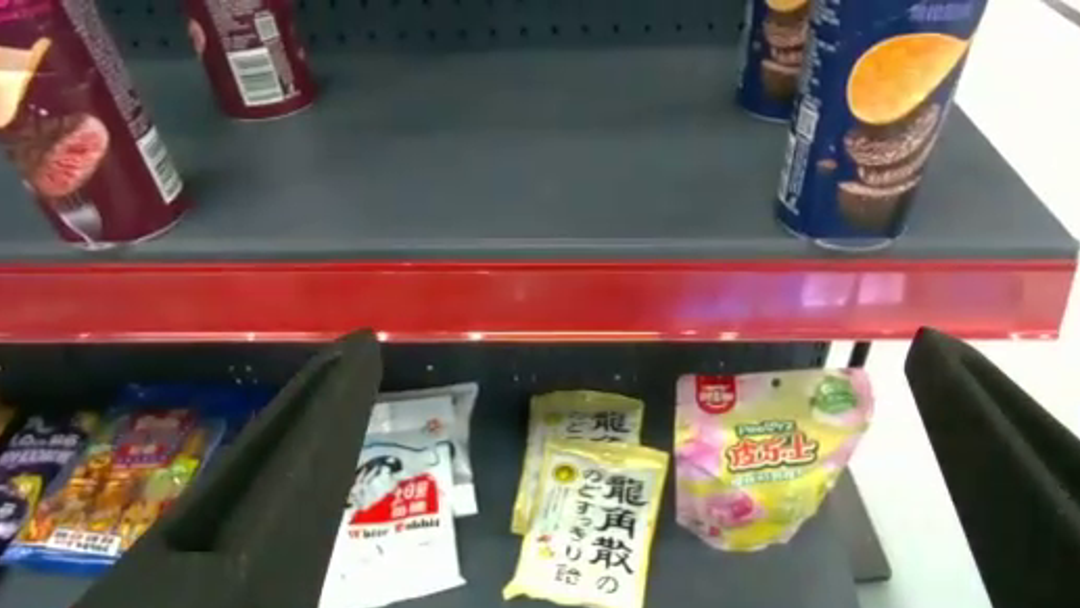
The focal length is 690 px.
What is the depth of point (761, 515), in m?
0.660
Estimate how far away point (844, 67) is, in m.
0.278
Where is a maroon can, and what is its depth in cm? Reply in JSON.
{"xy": [243, 32], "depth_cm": 42.8}
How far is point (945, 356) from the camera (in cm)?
11.3
